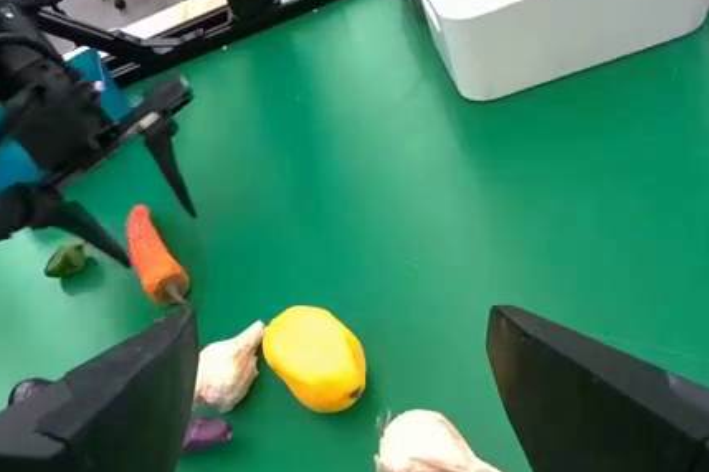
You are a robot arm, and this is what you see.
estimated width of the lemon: 4.6 cm
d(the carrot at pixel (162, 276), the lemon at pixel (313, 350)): 15.1 cm
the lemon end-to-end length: 6.4 cm
